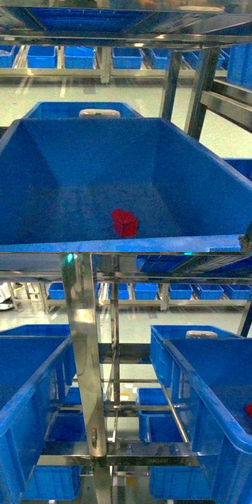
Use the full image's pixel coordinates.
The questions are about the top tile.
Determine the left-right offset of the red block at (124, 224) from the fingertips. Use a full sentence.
The sideways correction needed to align the end effector with the red block at (124, 224) is 4.1 centimeters right.
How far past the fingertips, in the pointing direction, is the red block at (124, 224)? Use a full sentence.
The axial distance from the jaws to the red block at (124, 224) is 32.7 centimeters.
